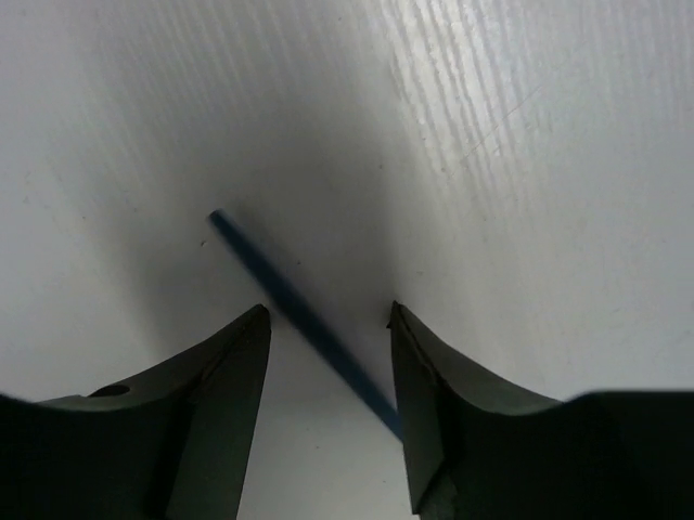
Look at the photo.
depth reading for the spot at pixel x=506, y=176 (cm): 12.9
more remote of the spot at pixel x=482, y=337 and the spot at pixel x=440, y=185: spot at pixel x=482, y=337
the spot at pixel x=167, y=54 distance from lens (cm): 11.6
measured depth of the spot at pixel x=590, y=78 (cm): 11.8
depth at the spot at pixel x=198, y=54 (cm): 11.6
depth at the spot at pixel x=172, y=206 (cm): 13.3
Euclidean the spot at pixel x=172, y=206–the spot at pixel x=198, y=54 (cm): 4.5
